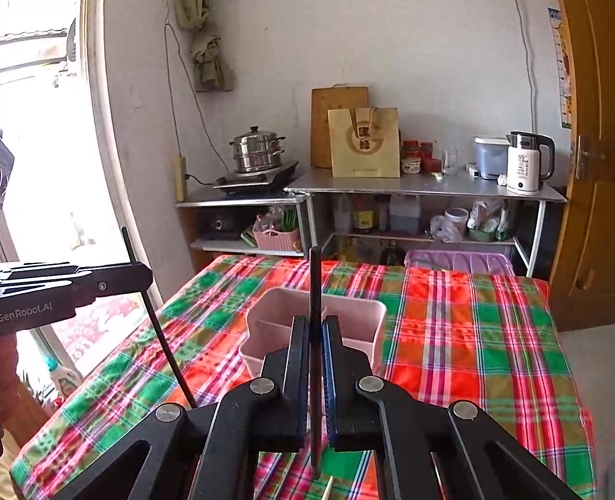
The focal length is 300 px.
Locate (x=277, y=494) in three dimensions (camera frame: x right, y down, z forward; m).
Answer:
(-0.034, 0.263, 0.247)

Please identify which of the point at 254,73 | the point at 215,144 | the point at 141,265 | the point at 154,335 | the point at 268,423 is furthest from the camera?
the point at 215,144

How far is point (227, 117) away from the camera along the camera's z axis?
1691 mm

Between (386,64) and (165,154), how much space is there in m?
1.222

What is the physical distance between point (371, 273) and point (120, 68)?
4.593 ft

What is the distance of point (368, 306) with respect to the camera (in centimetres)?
33.0

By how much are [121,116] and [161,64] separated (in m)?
0.376

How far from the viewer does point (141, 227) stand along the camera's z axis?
1321 millimetres

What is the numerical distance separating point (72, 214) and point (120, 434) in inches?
143.65

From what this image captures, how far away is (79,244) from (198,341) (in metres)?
3.827

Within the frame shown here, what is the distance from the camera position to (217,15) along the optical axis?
1.391 metres

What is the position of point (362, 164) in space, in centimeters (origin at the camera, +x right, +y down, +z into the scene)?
(24.6, -38.5, 131.1)

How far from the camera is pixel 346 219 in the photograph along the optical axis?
5.199ft

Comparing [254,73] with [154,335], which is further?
[254,73]

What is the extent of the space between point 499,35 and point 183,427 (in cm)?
175.8

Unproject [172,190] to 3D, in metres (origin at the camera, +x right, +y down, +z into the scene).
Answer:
(-0.713, -0.314, 1.461)

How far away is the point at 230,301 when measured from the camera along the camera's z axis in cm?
59.8

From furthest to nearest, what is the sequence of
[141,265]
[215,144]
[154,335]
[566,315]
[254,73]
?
1. [215,144]
2. [254,73]
3. [566,315]
4. [154,335]
5. [141,265]

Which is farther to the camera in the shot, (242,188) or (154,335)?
(242,188)

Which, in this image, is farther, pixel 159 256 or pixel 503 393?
pixel 159 256

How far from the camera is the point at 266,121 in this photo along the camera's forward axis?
1643 millimetres

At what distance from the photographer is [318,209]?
137.8 centimetres

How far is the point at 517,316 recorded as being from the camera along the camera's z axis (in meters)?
0.428
